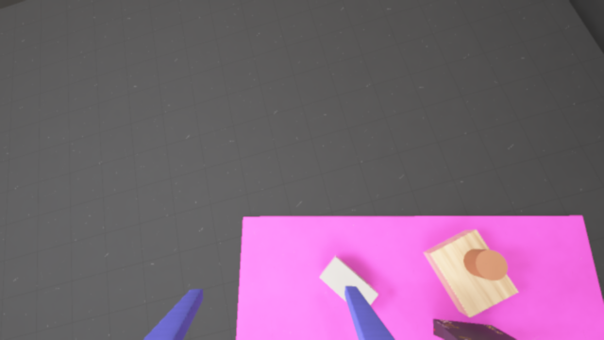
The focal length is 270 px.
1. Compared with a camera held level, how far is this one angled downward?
74°
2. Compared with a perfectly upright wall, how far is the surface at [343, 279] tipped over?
90°
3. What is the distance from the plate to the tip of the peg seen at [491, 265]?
3.0 centimeters
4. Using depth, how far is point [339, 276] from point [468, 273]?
15.3 centimeters
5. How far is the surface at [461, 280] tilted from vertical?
90°
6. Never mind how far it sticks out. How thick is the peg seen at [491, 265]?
3.2 centimeters
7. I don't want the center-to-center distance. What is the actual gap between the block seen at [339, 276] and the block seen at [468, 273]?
8.1 centimeters
